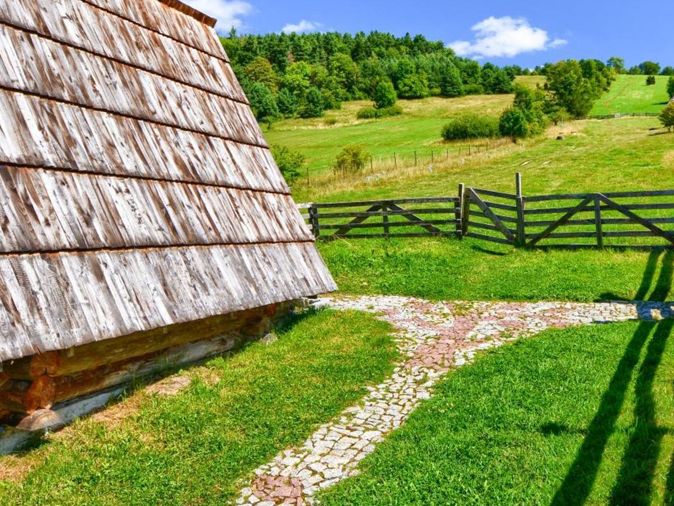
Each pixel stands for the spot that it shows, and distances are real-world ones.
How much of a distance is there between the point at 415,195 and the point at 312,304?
45.8ft

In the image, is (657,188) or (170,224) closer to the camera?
(170,224)

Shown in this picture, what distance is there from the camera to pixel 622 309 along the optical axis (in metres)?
9.04

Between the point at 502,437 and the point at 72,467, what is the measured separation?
397cm

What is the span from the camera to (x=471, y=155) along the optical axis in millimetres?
34938

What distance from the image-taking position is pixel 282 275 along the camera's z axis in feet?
26.6

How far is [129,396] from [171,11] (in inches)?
262

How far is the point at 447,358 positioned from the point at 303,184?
22.8 m

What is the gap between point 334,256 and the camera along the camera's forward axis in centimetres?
1476

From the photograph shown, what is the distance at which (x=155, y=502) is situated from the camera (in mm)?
4861

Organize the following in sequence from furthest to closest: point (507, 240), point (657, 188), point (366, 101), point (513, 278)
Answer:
point (366, 101) > point (657, 188) > point (507, 240) > point (513, 278)

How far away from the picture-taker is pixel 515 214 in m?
15.3

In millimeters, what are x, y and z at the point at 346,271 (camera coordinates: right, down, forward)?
(290, 405, 13770)

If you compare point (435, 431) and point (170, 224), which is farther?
point (170, 224)

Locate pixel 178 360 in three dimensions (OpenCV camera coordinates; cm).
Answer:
(-205, 138, 757)

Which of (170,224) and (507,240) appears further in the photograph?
(507,240)

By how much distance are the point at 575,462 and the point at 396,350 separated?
3.61 m

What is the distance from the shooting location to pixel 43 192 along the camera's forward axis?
226 inches

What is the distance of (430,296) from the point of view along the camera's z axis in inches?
445

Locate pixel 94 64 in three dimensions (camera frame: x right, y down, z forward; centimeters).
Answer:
(-312, -248, 721)

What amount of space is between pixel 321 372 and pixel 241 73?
70.2m

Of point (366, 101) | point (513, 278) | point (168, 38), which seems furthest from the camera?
point (366, 101)

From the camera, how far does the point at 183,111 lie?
8.34 meters
